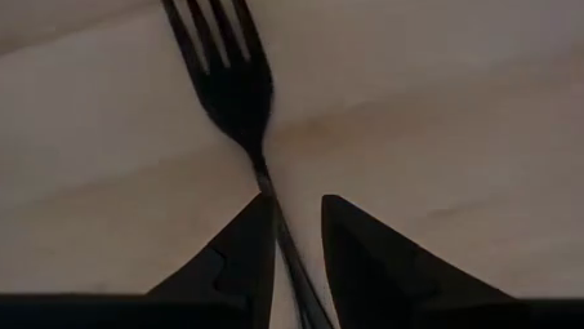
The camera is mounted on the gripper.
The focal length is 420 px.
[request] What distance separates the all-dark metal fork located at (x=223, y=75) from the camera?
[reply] 0.131 meters
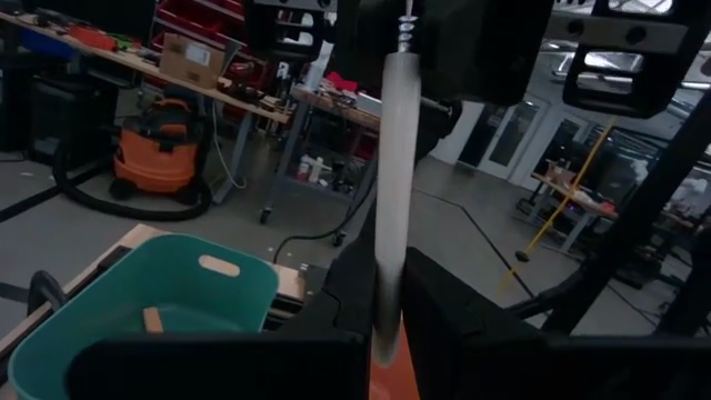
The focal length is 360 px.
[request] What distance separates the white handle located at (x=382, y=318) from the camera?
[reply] 0.098 meters
